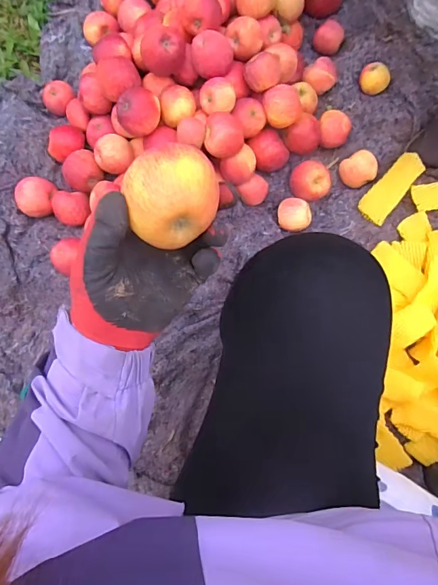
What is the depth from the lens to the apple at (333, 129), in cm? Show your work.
Edge pixels: (335, 109), (335, 148)
Actual size across the view ≈ 8.4 cm
Size in pixels = 148 - 109 = 39 px
Focal length ≈ 410 px
Depth = focal length × actual size / size in pixels = 410 × 8.4 / 39 = 88.3 cm
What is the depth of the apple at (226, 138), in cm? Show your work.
Edge pixels: (224, 112), (224, 159)
Actual size across the view ≈ 9.0 cm
Size in pixels = 159 - 112 = 47 px
Depth = focal length × actual size / size in pixels = 410 × 9.0 / 47 = 78.5 cm
